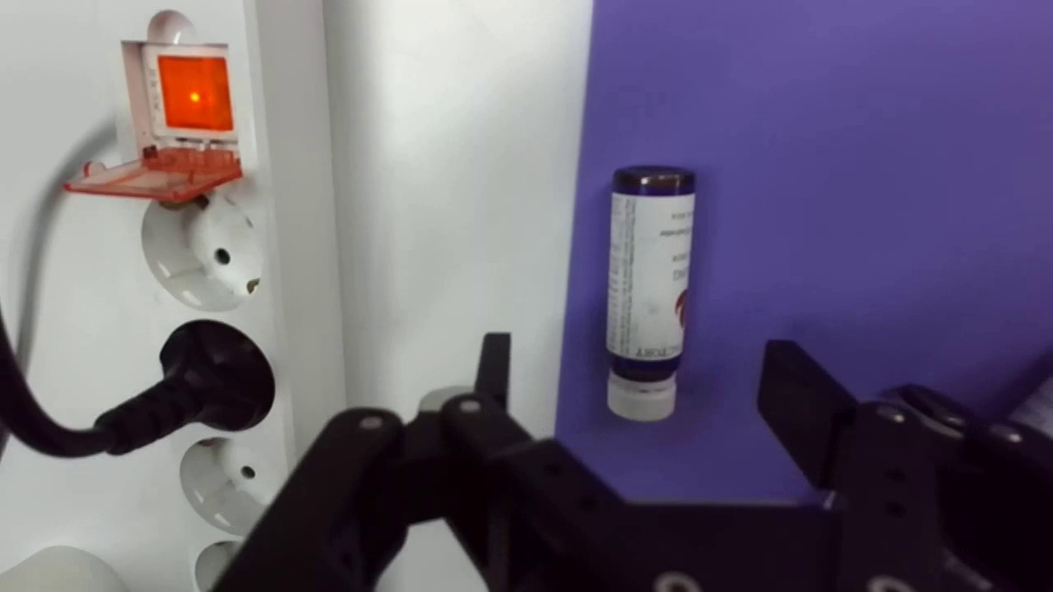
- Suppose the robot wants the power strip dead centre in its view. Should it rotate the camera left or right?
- left
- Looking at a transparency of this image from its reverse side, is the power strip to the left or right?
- right
